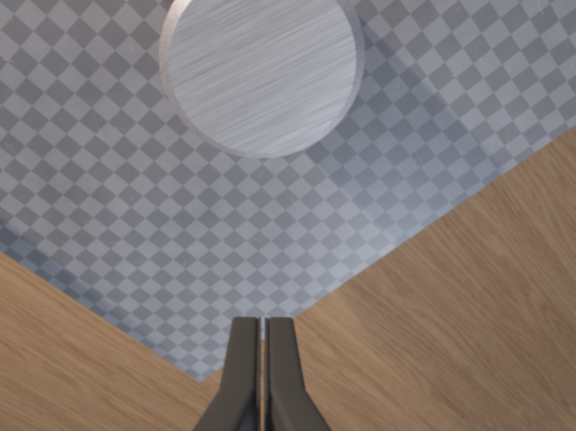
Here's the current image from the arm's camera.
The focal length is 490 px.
What's the lateral misalignment of the point at <547, 121> relative to the jaws? Answer in a sentence.
With respect to the gripper tips, the lateral displacement of the point at <547, 121> is 17.7 cm to the right.
What's the lateral misalignment of the point at <390, 10> relative to the jaws? Answer in a sentence.
With respect to the gripper tips, the lateral displacement of the point at <390, 10> is 6.9 cm to the right.
What's the lateral misalignment of the point at <171, 183> relative to the jaws? Answer in a sentence.
With respect to the gripper tips, the lateral displacement of the point at <171, 183> is 6.0 cm to the left.
vertical distance from gripper axis to the can at <261, 57> (end-effector frame)? Answer in a sentence.
The vertical component of the can at <261, 57>'s offset from the gripper axis, in the wrist image, is 7.4 cm up.
I'm the arm. In my wrist camera, how far is the point at <390, 10> above or below where I'm pointing? Answer in a sentence.
Seen from the wrist camera, the point at <390, 10> sits off the gripper axis vertically, at 7.3 cm up.
How far should the end effector advance along its axis to be level with the can at <261, 57>? Answer in a sentence.
Counting only the direction the gripper points, the can at <261, 57> is ahead of the jaw tips by 6.1 cm.
